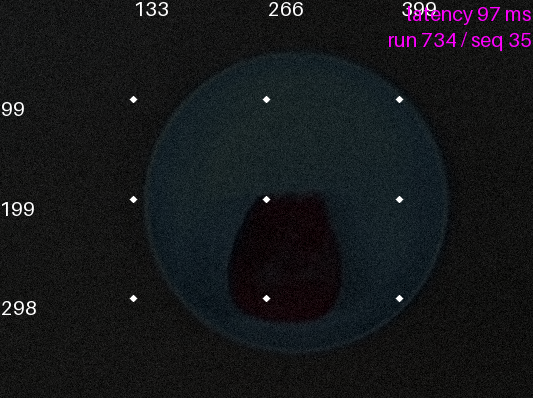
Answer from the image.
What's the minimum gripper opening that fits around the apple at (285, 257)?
6.8 cm
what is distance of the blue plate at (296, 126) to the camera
60.6 cm
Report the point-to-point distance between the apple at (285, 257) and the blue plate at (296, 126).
10.2 cm
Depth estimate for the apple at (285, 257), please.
54.6 cm
